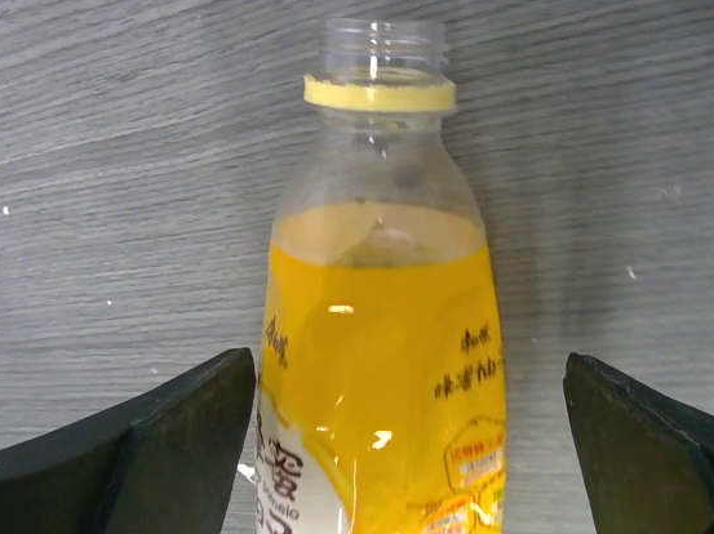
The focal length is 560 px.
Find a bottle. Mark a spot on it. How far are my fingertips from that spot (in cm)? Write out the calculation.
Where the fingertips would meet: pixel (405, 366), depth ≈ 14.9 cm
Bottle: pixel (381, 474), depth ≈ 12.0 cm
Forward = object depth - fingertip depth = 12.0 - 14.9 = -2.9 cm
Right of the fingertips ≈ -0.4 cm
Down from the fingertips ≈ 1.9 cm
Straight-line distance = sqrt(forward^2 + right^2 + down^2) = sqrt((-2.9)^2 + (-0.4)^2 + 1.9^2) = 3.5 cm
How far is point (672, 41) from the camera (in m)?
0.117
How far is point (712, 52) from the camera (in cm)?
11.6
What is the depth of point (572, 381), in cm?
14.3
